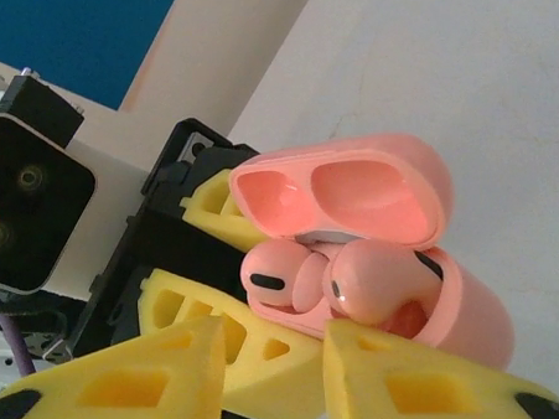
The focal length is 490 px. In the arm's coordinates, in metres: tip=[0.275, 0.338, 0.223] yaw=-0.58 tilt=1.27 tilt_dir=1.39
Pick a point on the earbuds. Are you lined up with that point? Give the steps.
Earbuds: pixel (376, 282)
Spot straight below the gripper: (310, 347)
Error right in the image ≈ 0.024 m
Error up in the image ≈ 0.006 m
Image right, in the arm's axes = (cos(yaw), sin(yaw)) = (cos(-0.58), sin(-0.58)) = (0.836, -0.548)
Image up, in the arm's axes = (-sin(yaw), cos(yaw)) = (0.548, 0.836)
Move = error right · image right + error up · image up = 0.024 · (0.836, -0.548) + 0.006 · (0.548, 0.836) = (0.023, -0.008) m
New position = tip + move = (0.275, 0.338) + (0.023, -0.008) = (0.298, 0.330) m
Distance to move = √(0.023² + (-0.008)²) = 0.024 m
Lined up (within 0.02 m)? 0.024 ≥ 0.02, so no
